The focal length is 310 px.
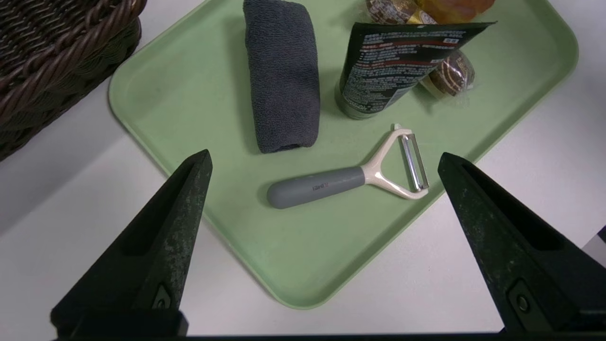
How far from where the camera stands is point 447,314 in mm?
283

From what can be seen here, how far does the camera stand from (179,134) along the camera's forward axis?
0.884ft

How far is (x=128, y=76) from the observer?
0.27 meters

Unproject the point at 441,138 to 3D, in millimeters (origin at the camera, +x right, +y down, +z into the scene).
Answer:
(132, -32, 290)

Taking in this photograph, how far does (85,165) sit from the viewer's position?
0.26 metres

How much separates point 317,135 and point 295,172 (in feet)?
0.13

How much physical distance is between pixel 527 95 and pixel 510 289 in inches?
11.64

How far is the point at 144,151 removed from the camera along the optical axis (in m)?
0.27

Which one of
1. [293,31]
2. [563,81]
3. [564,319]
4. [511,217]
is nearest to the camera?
[564,319]

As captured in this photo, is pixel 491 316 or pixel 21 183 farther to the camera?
pixel 491 316

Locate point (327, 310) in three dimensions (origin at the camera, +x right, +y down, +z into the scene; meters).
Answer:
(0.022, 0.125, 0.274)

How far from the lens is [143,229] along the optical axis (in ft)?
0.27

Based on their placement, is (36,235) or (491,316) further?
(491,316)

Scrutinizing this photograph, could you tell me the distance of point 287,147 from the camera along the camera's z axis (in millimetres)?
272

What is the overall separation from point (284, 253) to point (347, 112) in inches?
5.43

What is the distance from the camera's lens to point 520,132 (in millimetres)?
299

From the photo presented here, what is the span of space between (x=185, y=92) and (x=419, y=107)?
0.22 metres

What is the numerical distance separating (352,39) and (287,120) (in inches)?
3.42

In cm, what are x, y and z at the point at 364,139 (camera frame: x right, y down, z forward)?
(5.7, -3.0, 28.4)

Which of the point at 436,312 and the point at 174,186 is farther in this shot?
the point at 436,312

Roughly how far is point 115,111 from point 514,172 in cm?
37.2

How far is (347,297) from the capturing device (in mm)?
276

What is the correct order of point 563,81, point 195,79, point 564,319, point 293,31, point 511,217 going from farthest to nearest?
1. point 563,81
2. point 195,79
3. point 293,31
4. point 511,217
5. point 564,319
